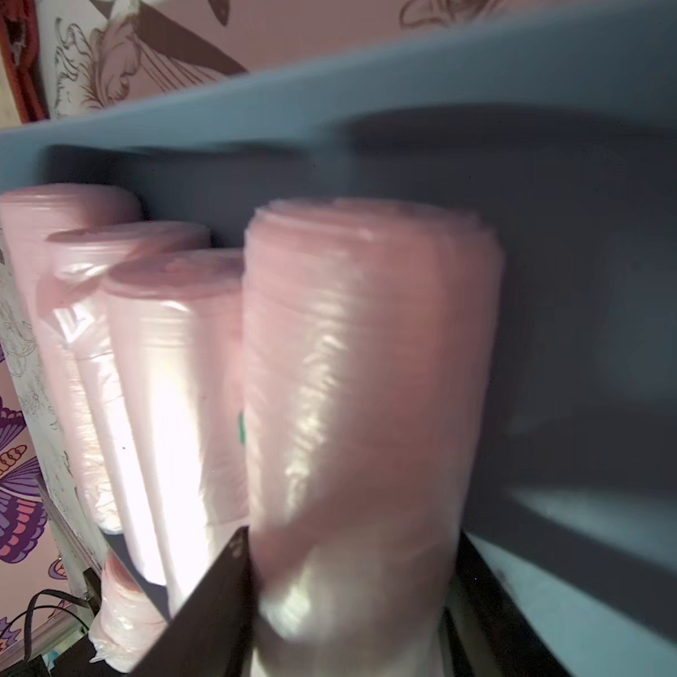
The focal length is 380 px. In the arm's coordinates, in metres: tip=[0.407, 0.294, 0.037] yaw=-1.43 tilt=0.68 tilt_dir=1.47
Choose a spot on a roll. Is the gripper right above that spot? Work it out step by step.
Roll: at (170, 297)
Where the gripper would land: (350, 548)
Offset right in the image ≈ -0.032 m
Offset up in the image ≈ 0.059 m
Image right, in the arm's axes = (cos(yaw), sin(yaw)) = (cos(-1.43), sin(-1.43)) = (0.140, -0.990)
Image up, in the arm's axes = (-sin(yaw), cos(yaw)) = (0.990, 0.140)
Move = offset right × image right + offset up × image up = -0.032 × (0.140, -0.990) + 0.059 × (0.990, 0.140) = (0.054, 0.040) m
New position = tip + move = (0.407, 0.294) + (0.054, 0.040) = (0.461, 0.334) m
Distance to move = √(0.054² + 0.040²) = 0.067 m
Lined up (within 0.02 m)? 0.067 ≥ 0.02, so no
